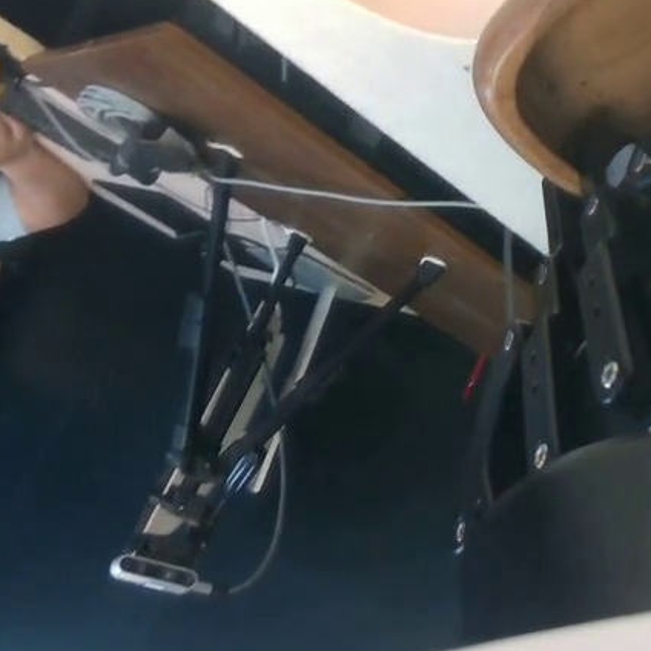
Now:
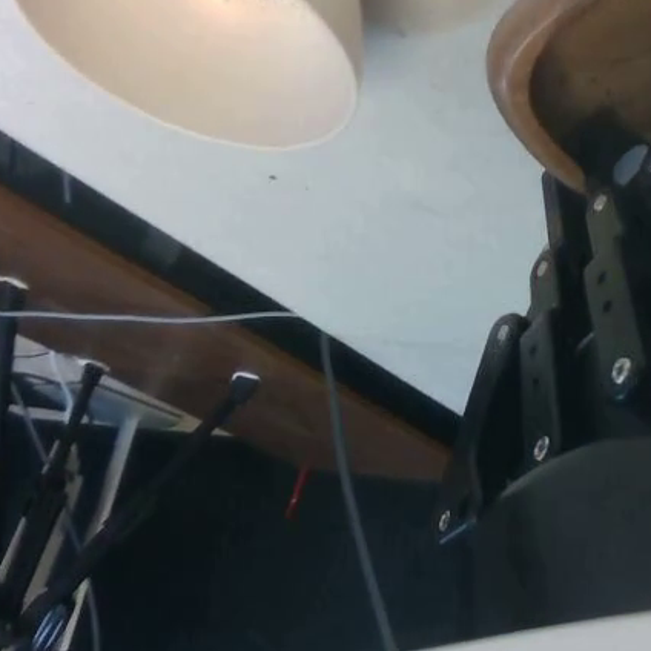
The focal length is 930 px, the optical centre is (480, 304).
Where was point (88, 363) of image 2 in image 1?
[293, 232]
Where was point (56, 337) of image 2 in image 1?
[266, 205]
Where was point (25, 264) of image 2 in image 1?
[240, 135]
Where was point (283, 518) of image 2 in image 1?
[459, 398]
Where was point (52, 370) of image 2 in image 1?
[263, 235]
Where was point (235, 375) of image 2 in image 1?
[423, 259]
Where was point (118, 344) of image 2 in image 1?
[320, 218]
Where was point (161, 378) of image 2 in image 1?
[358, 254]
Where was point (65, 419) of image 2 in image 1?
[271, 281]
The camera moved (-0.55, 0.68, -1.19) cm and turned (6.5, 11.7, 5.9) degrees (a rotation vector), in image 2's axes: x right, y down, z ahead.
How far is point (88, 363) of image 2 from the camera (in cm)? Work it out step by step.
Same point in image 1: (293, 232)
Lens distortion: small
Corrected for the turn = (293, 232) rotated by (-6.5, -11.7, -5.9) degrees = (83, 368)
Disparity in x = 83 - 88 = -5 px, too small to triangulate
Estimated depth ~ 117.2 cm
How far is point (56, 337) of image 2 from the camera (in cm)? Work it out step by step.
Same point in image 1: (266, 205)
Lens distortion: small
Corrected for the turn = (266, 205) rotated by (-6.5, -11.7, -5.9) degrees = (50, 342)
Disparity in x = 50 - 56 = -6 px, too small to triangulate
Estimated depth ~ 109.8 cm
